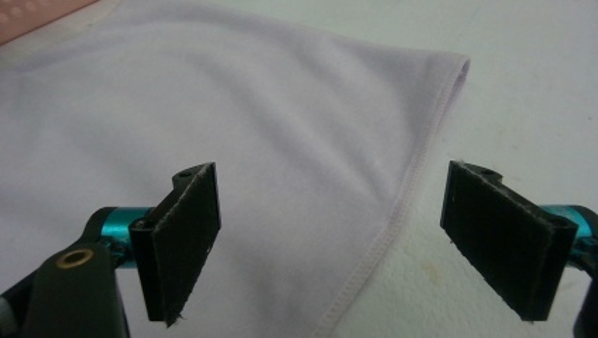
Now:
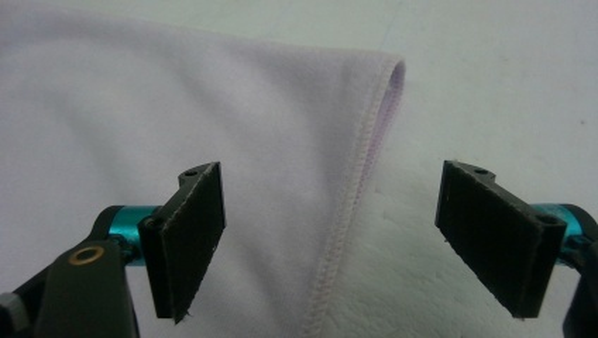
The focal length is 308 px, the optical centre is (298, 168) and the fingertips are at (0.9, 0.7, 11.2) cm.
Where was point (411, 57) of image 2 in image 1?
[474, 57]
